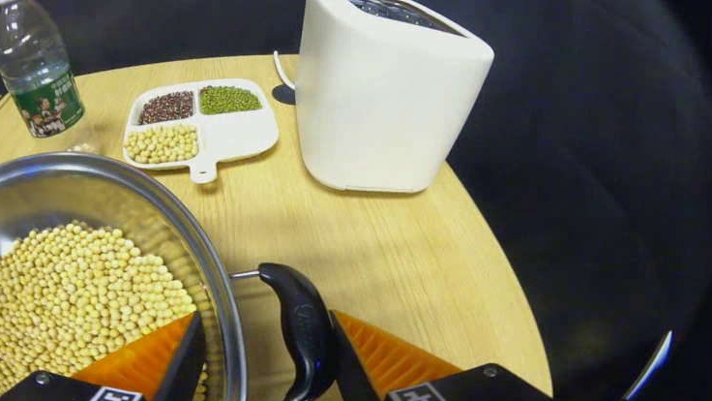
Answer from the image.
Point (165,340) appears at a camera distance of 3.8 in.
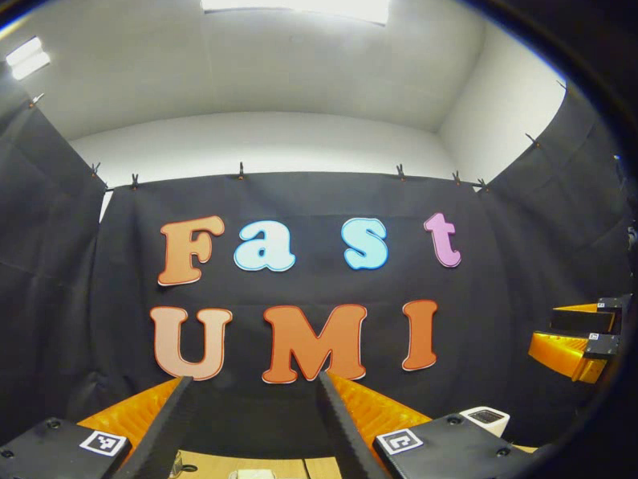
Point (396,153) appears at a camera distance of 86.8 in.
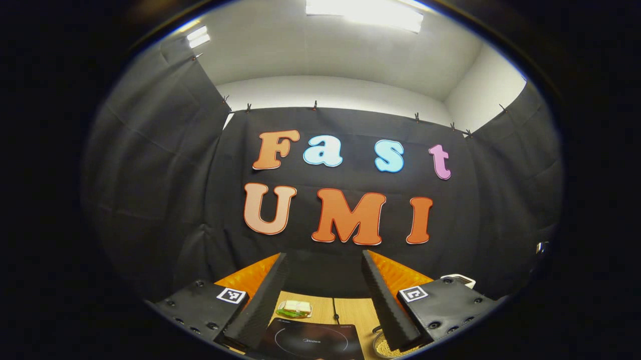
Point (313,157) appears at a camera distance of 35.8 in.
